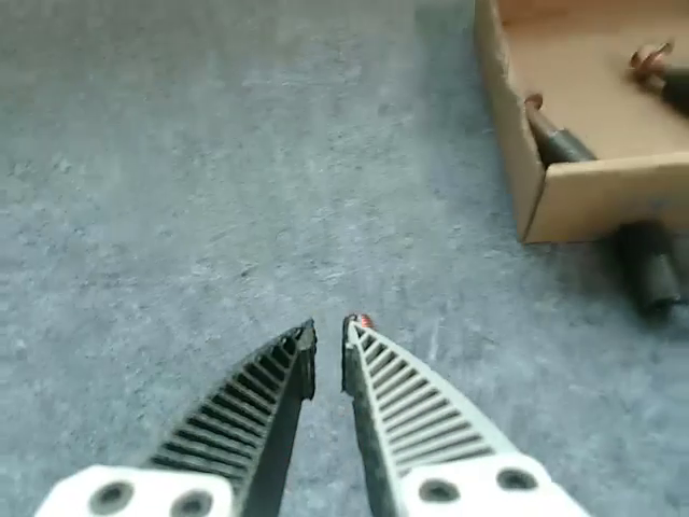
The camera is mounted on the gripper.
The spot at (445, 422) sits 91 millimeters from the camera.
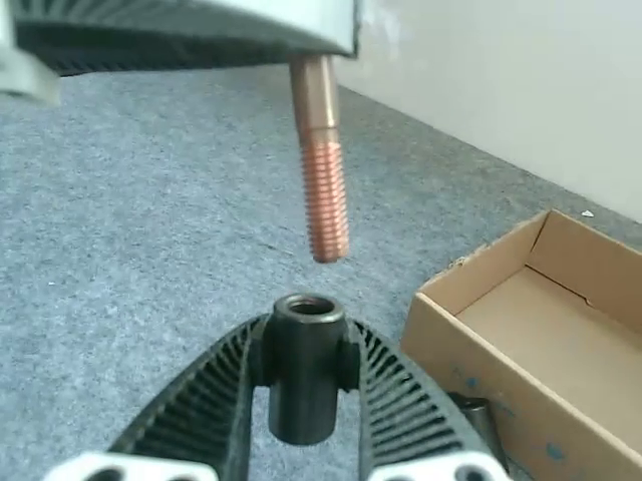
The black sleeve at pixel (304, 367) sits 115 millimeters from the camera.
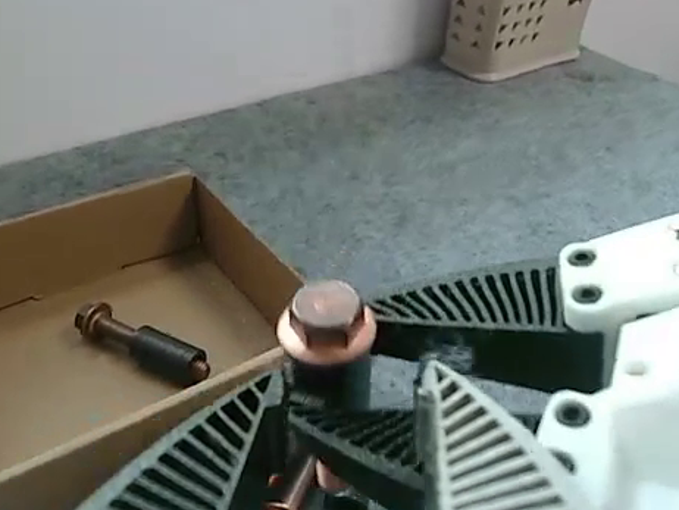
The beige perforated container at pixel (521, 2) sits 611 millimeters from the camera.
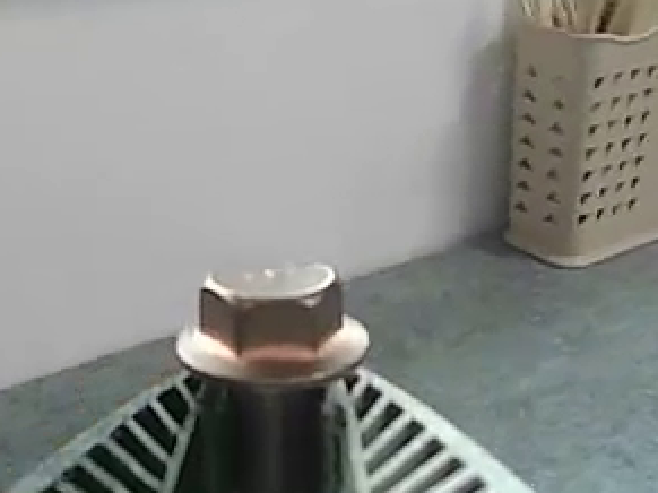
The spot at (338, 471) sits 114 millimeters from the camera.
